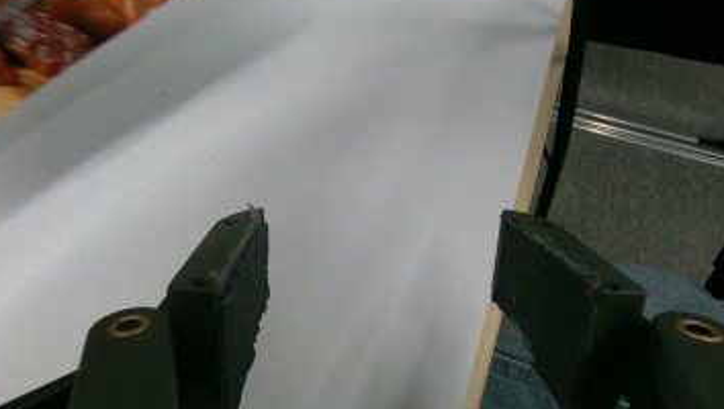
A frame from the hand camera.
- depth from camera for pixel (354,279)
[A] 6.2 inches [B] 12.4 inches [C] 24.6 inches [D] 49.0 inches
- [A] 6.2 inches
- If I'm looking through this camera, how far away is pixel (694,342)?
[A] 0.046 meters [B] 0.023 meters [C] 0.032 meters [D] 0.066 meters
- [D] 0.066 meters
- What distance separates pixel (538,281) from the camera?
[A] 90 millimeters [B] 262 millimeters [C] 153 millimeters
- [A] 90 millimeters
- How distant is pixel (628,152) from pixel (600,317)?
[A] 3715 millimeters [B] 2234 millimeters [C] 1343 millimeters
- [C] 1343 millimeters
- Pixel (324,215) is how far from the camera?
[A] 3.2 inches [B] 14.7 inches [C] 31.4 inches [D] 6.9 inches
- [D] 6.9 inches
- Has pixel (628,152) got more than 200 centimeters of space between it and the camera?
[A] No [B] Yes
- [A] No
